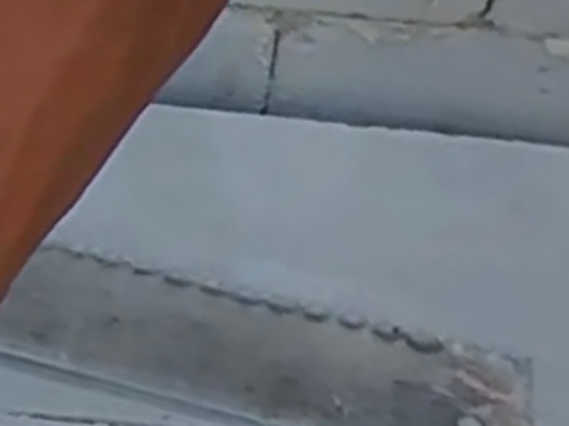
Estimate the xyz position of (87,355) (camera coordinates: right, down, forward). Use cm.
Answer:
(-8.4, 6.1, 45.8)

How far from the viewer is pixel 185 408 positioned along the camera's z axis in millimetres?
451

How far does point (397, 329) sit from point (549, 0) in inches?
7.97

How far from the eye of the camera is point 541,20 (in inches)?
23.24

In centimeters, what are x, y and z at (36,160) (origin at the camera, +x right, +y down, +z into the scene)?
(-6.6, -1.4, 28.4)

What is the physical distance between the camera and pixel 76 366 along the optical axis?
0.454 metres

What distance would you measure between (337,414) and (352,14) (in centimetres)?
22.7

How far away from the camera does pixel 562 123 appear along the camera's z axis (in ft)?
2.111

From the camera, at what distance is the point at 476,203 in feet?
1.848

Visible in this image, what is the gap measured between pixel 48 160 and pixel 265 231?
0.242m

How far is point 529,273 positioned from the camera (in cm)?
53.6

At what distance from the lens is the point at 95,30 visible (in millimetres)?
270

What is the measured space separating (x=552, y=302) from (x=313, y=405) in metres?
0.134

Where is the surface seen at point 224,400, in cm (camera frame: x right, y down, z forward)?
(-2.6, 7.8, 45.5)

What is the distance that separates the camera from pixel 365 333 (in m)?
0.490

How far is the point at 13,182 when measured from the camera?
28.3 cm
